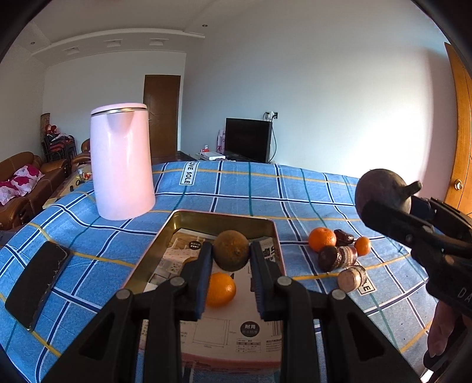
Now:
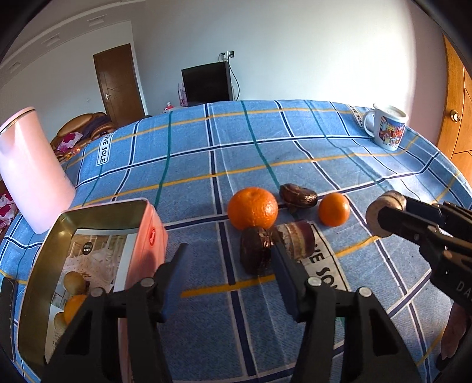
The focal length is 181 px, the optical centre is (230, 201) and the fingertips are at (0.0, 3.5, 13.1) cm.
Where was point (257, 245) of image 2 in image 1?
[335, 253]
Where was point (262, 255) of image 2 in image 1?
[335, 260]
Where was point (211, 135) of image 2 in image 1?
[281, 190]
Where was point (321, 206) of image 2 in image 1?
[356, 243]
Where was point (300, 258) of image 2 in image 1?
[350, 266]
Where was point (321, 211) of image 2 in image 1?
[355, 246]
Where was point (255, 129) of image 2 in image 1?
[310, 193]
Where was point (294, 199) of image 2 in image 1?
[343, 237]
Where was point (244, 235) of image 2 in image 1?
[323, 249]
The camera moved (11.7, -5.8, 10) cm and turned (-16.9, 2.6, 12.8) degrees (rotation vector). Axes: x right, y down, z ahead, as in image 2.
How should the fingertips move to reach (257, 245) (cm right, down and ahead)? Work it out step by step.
Same point in image 1: (335, 253)
Lens distortion: too large to triangulate
Estimated depth: about 12.3 cm
Right of the camera = (x - centre x) * depth / focal length = (257 - 230) * 12.3 / 181 = 1.8 cm
Down from the camera = (y - centre y) * depth / focal length = (245 - 201) * 12.3 / 181 = 3.0 cm
From the fingertips = (right, down, depth) - fingertips = (1.8, 3.0, 12.3) - (0.0, 3.5, 13.1) = (1.8, -0.5, -0.8) cm
If I closed now, would that point be between the fingertips? yes
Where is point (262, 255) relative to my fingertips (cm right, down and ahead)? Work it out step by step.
Same point in image 1: (335, 260)
Lens distortion: too large to triangulate
Estimated depth: about 12.0 cm
Right of the camera = (x - centre x) * depth / focal length = (262 - 230) * 12.0 / 181 = 2.1 cm
Down from the camera = (y - centre y) * depth / focal length = (255 - 201) * 12.0 / 181 = 3.6 cm
From the fingertips = (right, down, depth) - fingertips = (2.1, 3.6, 12.0) - (0.0, 3.5, 13.1) = (2.1, 0.1, -1.1) cm
If I closed now, would that point be between the fingertips? maybe
